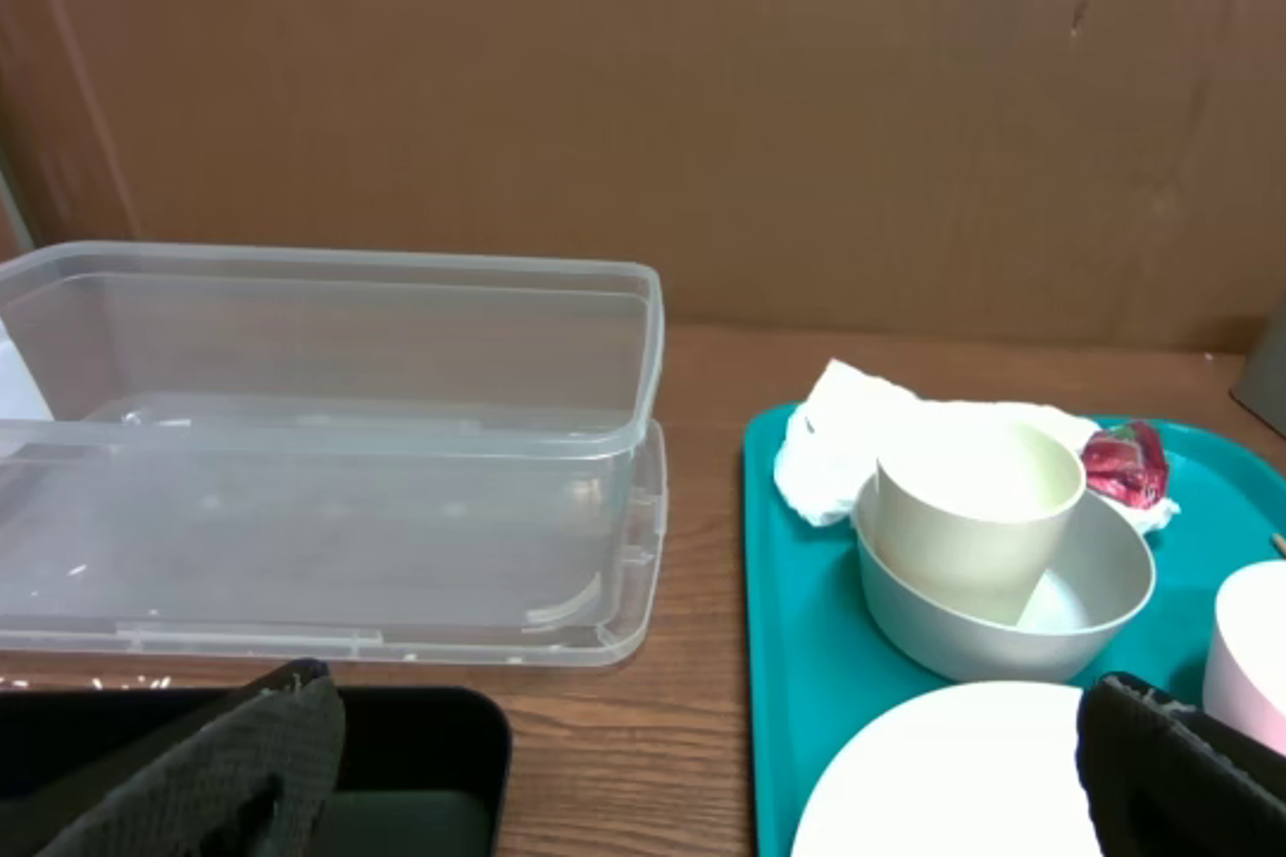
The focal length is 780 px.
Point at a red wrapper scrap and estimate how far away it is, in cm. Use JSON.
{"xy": [1122, 455], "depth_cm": 40.3}
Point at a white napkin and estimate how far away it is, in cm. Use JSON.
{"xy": [837, 427], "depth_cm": 43.1}
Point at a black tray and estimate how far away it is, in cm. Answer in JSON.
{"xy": [417, 798], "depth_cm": 25.0}
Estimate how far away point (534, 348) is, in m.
0.434
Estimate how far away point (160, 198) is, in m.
0.591
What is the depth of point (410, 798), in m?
0.250
